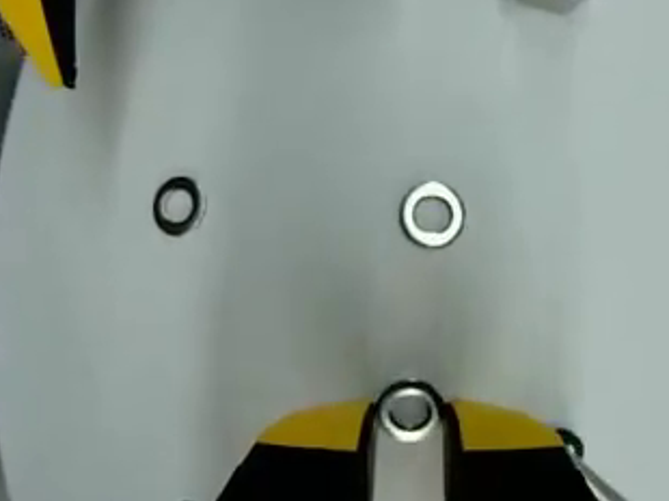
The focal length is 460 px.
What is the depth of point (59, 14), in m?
0.10
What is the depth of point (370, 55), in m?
0.15
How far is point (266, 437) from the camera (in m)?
0.08
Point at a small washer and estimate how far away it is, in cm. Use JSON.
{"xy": [432, 193], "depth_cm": 13.6}
